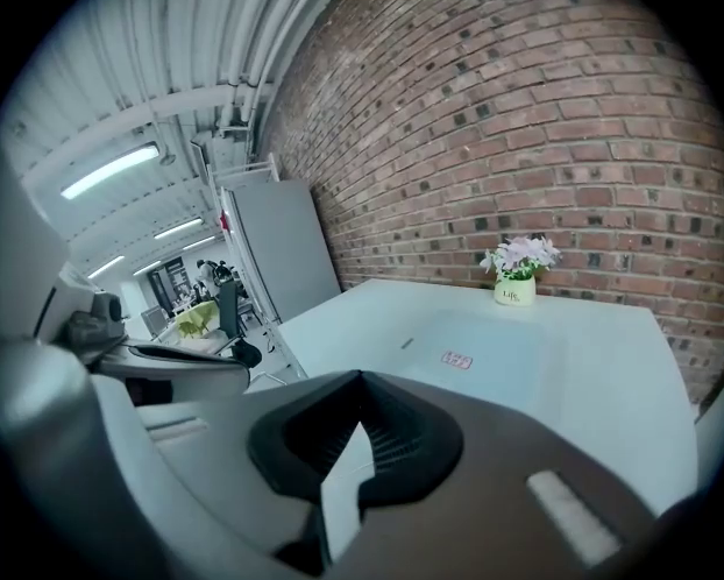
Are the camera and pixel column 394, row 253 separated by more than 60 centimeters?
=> yes
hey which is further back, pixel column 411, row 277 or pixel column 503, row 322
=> pixel column 411, row 277
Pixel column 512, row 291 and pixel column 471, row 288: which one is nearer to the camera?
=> pixel column 512, row 291
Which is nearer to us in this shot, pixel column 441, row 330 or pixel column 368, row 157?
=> pixel column 441, row 330
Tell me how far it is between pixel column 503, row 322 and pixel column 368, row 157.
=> 82.9 centimeters
